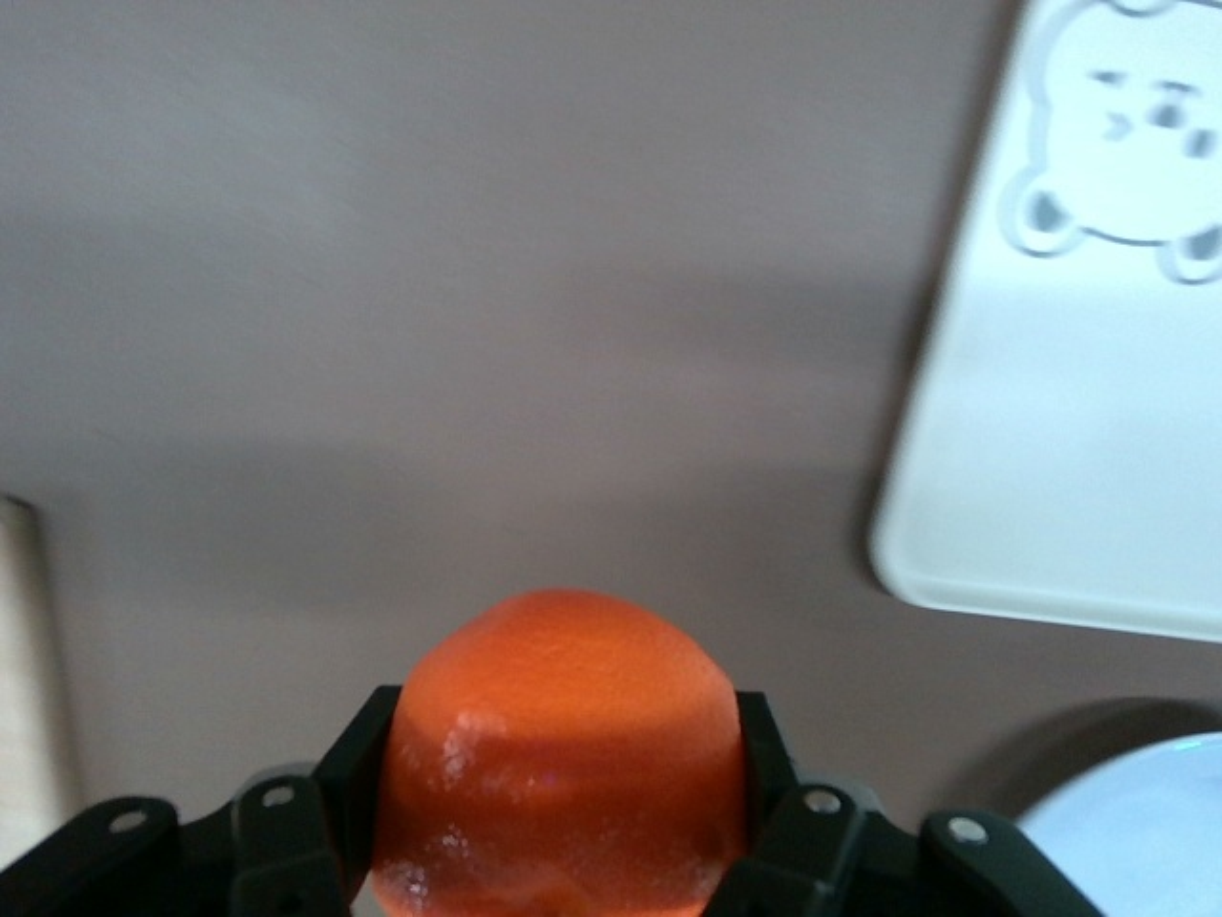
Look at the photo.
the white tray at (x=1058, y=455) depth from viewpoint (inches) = 12.7
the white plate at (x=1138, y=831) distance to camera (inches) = 14.9
